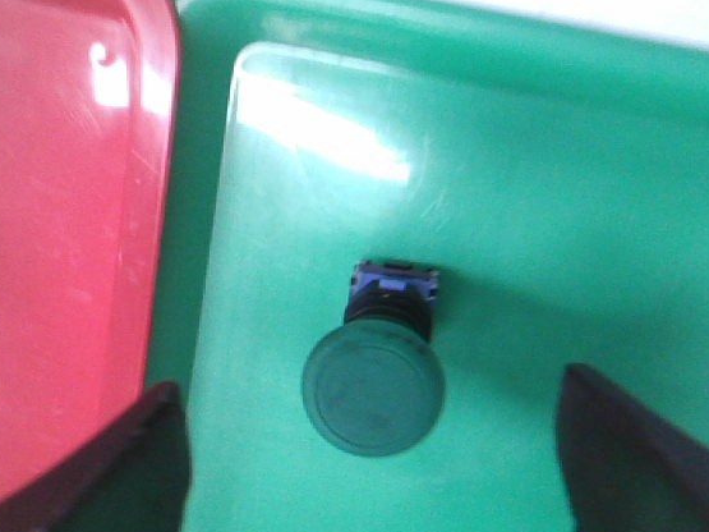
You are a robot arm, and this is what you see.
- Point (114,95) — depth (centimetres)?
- ~22.9 centimetres.
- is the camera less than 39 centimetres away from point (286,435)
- Yes.
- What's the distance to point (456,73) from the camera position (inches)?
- ~8.3 inches.
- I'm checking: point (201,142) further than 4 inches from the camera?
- Yes.
